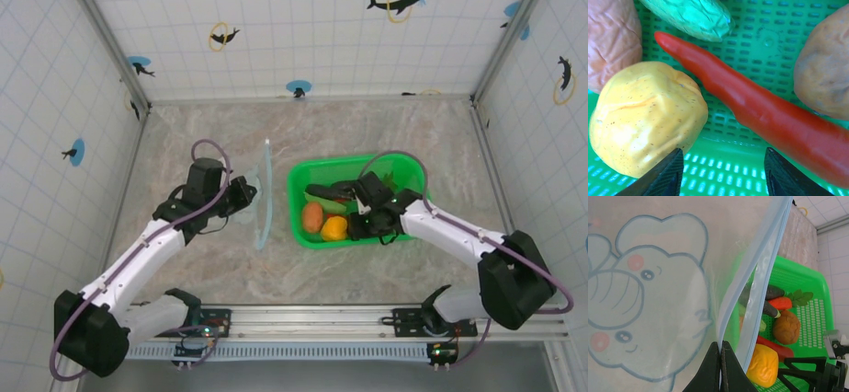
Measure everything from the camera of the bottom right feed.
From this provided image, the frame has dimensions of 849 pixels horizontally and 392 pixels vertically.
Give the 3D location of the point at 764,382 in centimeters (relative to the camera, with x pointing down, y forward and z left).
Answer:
(15.0, 27.0, -7.9)

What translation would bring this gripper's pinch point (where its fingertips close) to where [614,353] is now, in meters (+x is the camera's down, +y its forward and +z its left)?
(0.042, 0.105, 0.132)

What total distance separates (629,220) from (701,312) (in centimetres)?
17.8

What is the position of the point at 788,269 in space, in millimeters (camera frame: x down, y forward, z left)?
(-55, 348, -155)

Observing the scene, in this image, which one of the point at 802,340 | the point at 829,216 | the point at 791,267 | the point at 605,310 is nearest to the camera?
the point at 605,310

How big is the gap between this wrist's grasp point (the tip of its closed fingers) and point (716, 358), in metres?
0.023

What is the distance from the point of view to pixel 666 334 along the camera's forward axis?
24.5 cm

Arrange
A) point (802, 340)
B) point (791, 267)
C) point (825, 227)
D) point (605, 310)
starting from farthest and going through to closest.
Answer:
1. point (825, 227)
2. point (802, 340)
3. point (791, 267)
4. point (605, 310)

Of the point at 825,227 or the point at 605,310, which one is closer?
the point at 605,310

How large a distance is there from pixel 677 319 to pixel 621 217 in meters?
0.168

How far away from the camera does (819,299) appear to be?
440 mm

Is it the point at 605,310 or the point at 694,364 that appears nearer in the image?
the point at 605,310

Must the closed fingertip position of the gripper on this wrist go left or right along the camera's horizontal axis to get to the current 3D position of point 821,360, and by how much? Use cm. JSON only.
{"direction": "right", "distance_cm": 20.0}

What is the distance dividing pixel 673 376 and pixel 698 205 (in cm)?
30.6

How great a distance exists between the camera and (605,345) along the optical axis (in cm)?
19.5

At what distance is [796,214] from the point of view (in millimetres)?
597

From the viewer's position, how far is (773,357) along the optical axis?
0.941 ft

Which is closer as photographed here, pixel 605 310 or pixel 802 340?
pixel 605 310

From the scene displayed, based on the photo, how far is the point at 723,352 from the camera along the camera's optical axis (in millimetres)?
78

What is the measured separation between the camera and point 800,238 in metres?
0.595

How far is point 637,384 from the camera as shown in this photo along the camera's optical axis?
0.213 metres

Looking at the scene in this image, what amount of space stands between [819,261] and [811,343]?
48.8cm

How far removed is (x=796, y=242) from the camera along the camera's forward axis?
0.567 metres

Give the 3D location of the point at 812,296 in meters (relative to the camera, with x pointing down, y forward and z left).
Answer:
(0.005, 0.427, -0.253)

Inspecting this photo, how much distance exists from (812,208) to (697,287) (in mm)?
661

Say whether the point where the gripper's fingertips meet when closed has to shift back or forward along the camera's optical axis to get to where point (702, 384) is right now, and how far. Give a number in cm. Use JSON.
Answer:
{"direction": "back", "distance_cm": 4.1}

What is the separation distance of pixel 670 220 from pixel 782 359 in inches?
14.49
